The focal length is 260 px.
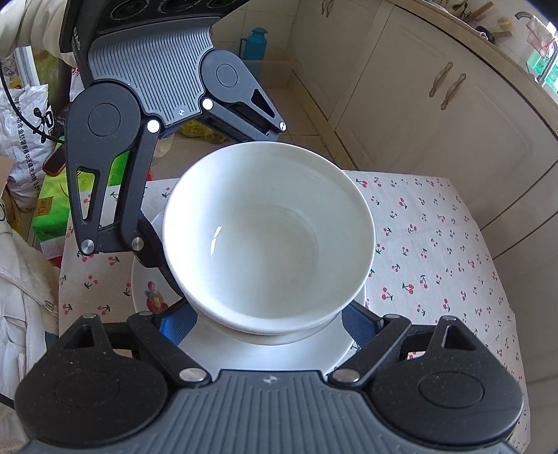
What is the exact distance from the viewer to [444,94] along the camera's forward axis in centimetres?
53.0

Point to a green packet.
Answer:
(45, 210)

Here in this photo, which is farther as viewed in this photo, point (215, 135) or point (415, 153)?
point (215, 135)

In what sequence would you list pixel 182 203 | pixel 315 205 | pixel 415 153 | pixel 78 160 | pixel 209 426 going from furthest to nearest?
pixel 415 153 → pixel 315 205 → pixel 182 203 → pixel 78 160 → pixel 209 426

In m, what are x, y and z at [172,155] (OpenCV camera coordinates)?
(-0.408, -0.350, 0.990)

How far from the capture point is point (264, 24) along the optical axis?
1.186m

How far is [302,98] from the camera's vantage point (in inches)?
51.96

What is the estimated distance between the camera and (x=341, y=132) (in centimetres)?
107.3

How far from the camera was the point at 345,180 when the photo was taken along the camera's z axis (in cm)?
13.3

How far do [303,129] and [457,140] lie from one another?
33.04 inches

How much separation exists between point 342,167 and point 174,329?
3.694 feet

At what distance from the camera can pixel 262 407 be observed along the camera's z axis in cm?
4.5

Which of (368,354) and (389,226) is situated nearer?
(368,354)

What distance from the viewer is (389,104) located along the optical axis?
75.7cm

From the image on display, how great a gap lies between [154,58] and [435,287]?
348 millimetres

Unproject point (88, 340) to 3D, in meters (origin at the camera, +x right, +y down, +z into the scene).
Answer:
(-0.064, 0.036, 0.070)

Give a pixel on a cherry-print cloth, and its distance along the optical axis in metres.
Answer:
[435,244], 0.300 metres

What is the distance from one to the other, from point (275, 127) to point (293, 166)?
6.0cm

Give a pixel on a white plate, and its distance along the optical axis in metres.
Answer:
(146,276), 0.175 metres

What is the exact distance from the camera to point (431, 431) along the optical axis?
3.2 centimetres
